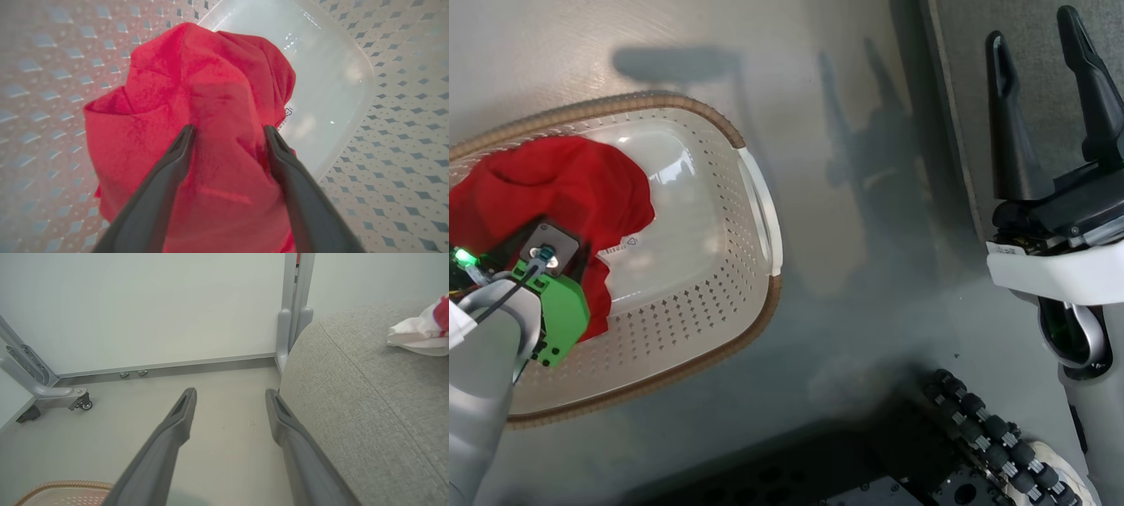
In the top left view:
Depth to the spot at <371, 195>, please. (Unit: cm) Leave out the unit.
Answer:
12.8
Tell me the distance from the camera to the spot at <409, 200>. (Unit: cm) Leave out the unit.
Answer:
10.6
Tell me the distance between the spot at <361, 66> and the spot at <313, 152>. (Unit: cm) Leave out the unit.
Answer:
9.7
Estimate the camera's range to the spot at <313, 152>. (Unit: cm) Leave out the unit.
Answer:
17.3
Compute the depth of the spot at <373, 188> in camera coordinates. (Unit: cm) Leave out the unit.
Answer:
12.9
